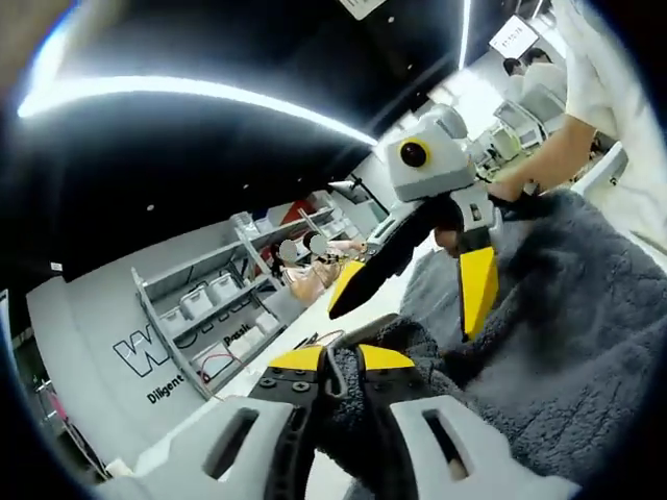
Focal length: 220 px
Q1. What distance separates the surface at <201, 338> from the camera? Use centimeters. Round it. Leave out the unit.
A1. 205

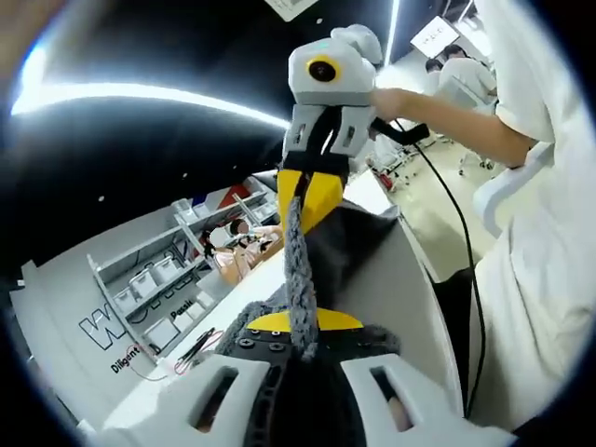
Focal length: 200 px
Q2. What distance separates the surface at <305, 363> from the camera? Use centimeters. Round it. Leave out the unit.
A2. 7

